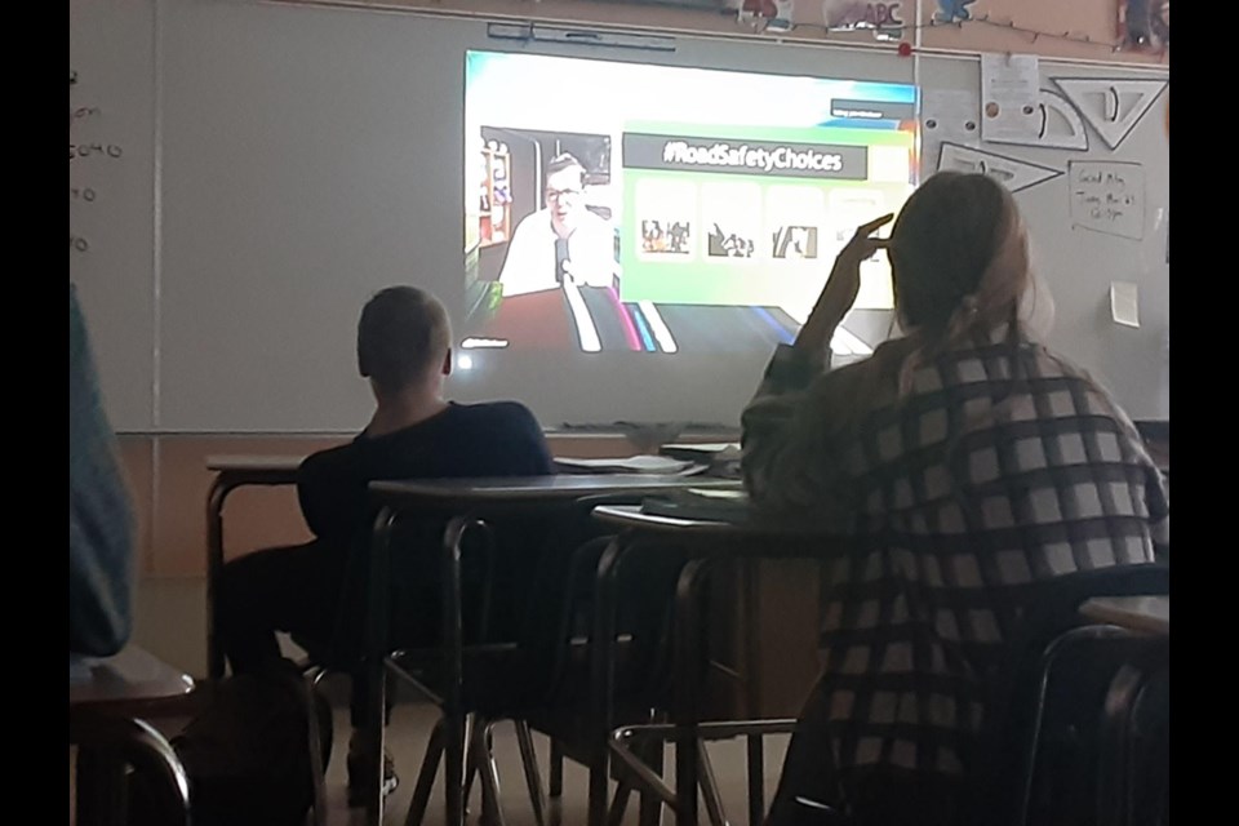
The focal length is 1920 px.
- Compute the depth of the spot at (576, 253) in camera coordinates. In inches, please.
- 115.0in
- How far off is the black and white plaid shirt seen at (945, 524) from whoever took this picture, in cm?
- 292.4cm
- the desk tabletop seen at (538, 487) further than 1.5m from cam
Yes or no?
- yes
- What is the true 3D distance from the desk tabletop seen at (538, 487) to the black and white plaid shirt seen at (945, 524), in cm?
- 63.2cm
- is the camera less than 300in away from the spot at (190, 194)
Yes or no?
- yes
